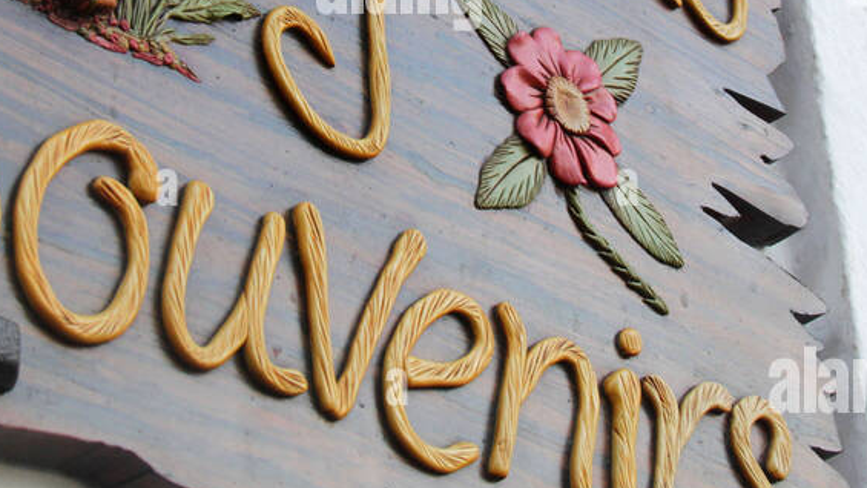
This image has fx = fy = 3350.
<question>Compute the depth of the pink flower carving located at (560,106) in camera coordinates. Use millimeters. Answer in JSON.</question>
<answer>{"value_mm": 1534}</answer>
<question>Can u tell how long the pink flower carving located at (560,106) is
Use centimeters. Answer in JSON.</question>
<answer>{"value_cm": 8.2}</answer>
